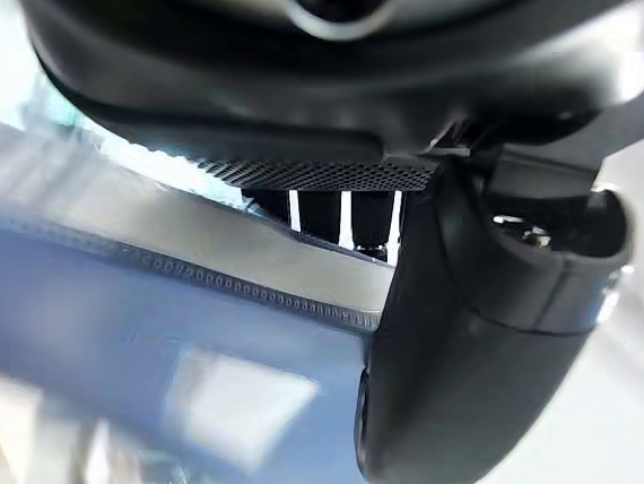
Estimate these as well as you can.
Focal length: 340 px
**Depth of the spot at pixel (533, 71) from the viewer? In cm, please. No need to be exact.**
~5 cm

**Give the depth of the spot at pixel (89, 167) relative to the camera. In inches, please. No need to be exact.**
~4 in

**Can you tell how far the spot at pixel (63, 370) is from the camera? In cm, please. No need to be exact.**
~12 cm

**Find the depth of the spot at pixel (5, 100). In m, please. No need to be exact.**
~0.18 m

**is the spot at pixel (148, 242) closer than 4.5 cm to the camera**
Nope

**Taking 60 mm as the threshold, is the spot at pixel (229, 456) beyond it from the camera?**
Yep

